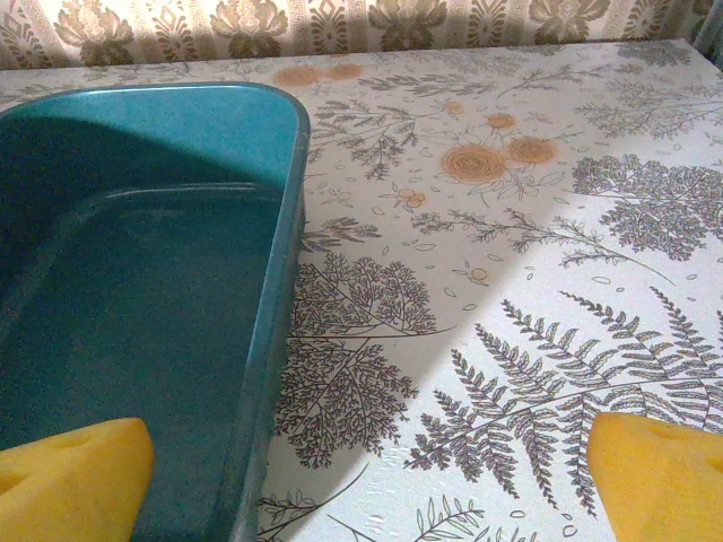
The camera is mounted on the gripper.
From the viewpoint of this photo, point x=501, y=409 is one hundred seventy-five millimetres away.
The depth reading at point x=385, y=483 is one hundred fifty-eight millimetres.
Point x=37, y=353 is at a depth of one hundred ninety-six millimetres.
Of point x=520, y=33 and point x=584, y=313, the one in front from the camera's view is point x=584, y=313.
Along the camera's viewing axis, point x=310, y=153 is two hundred ninety-six millimetres out.
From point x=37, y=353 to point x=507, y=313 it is two hundred fourteen millimetres.
